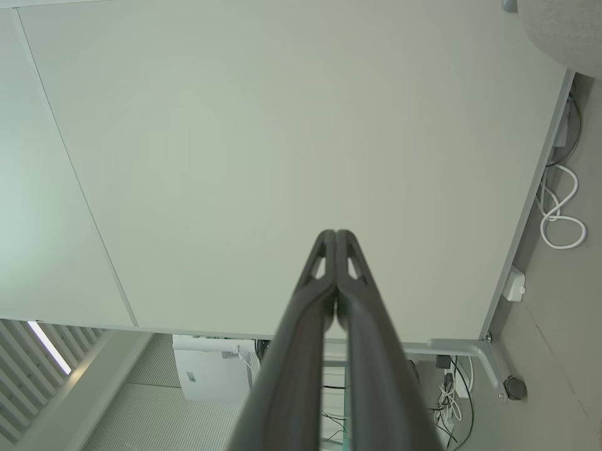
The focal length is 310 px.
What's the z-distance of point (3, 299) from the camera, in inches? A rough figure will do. 44 inches.
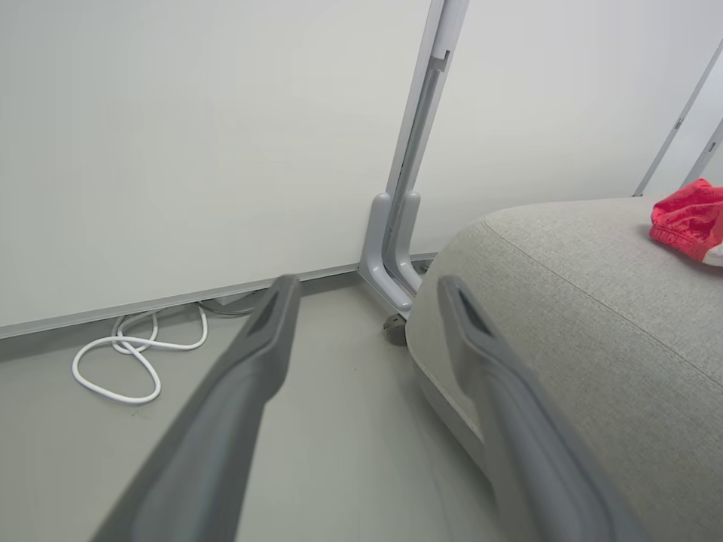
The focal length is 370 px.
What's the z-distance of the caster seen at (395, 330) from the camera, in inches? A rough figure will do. 28 inches.
